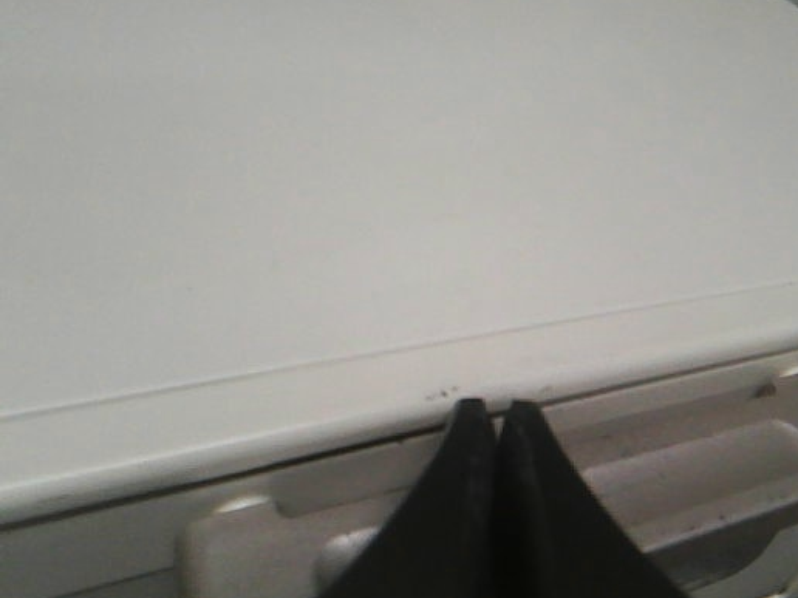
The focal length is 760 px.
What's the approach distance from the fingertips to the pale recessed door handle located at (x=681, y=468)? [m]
0.014 m
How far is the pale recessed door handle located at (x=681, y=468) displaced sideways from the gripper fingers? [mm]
Right by 33 mm
